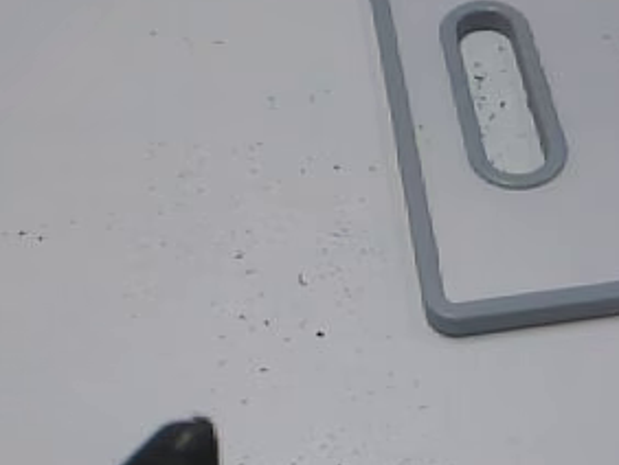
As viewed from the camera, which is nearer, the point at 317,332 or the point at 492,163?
the point at 317,332

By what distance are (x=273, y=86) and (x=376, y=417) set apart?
0.164m

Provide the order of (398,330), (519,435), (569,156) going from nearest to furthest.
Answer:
(519,435)
(398,330)
(569,156)

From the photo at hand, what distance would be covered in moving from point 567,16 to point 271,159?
145 mm

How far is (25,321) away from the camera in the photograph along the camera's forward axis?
402 mm

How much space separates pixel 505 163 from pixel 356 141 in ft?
0.204

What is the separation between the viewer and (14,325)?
1.316 ft

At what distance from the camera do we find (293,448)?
0.358m

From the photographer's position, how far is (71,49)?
48.8 centimetres

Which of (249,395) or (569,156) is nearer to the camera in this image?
(249,395)

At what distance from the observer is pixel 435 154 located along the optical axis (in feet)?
1.385

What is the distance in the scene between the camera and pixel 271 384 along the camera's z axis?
37.4 centimetres

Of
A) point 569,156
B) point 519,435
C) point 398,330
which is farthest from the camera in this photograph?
point 569,156

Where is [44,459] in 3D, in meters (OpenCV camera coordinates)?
(-0.086, 0.075, 0.367)

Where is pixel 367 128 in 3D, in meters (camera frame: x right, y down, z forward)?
(0.024, -0.043, 0.440)

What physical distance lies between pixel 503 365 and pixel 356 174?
0.103 meters

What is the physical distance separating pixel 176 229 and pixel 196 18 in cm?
12.0

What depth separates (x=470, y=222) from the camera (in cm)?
40.0

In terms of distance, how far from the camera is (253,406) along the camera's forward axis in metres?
0.370

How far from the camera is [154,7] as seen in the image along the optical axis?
0.500 m

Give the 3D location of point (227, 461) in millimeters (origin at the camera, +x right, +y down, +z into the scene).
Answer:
(-27, 75, 359)

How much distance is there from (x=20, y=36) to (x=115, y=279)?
0.149 m

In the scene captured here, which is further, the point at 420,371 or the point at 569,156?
the point at 569,156
